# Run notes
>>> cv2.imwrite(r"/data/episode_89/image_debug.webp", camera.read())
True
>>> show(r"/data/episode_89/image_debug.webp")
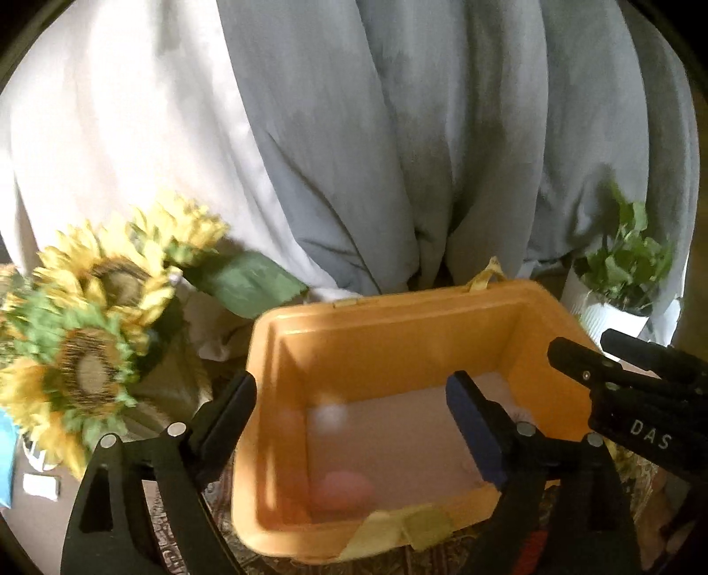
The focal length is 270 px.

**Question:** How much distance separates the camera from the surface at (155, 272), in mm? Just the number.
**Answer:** 140

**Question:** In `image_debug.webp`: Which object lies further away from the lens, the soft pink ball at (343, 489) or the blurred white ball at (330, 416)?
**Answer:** blurred white ball

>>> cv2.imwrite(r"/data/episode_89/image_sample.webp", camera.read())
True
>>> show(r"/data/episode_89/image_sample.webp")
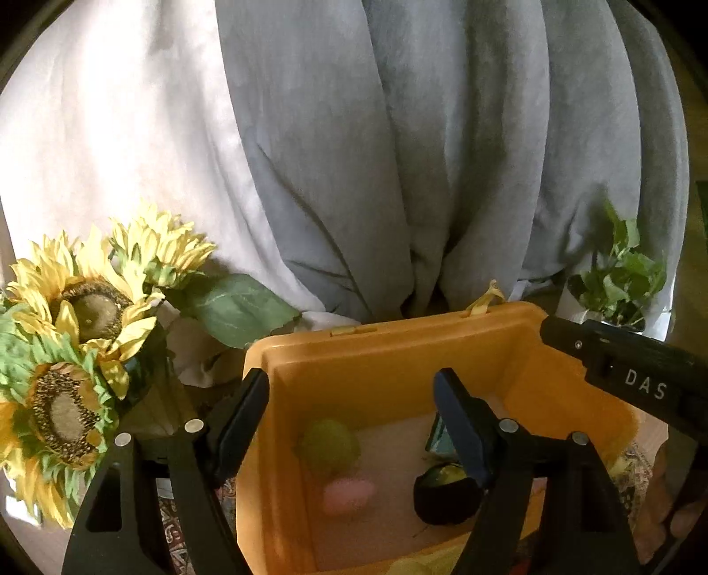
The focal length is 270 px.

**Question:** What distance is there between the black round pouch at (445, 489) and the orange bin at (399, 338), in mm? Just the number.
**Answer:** 135

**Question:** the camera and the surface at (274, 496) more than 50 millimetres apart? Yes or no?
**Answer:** Yes.

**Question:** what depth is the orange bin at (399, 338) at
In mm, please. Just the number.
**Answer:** 228

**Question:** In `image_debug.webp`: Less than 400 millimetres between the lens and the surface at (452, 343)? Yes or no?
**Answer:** Yes.

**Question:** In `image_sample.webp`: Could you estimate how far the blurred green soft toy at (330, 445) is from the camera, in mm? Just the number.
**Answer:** 238

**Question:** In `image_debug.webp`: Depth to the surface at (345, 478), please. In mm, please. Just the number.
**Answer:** 231

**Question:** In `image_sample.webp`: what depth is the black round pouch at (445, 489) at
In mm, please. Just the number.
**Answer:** 165

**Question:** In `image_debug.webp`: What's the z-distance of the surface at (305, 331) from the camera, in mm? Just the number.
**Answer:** 236

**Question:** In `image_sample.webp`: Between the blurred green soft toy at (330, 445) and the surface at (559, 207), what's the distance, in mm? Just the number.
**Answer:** 421

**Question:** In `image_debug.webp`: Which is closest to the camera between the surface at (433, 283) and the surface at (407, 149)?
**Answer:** surface at (407, 149)

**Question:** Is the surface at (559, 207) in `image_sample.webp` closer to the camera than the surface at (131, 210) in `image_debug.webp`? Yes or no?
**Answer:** No.

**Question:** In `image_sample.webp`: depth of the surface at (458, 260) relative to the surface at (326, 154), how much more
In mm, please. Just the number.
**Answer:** 87

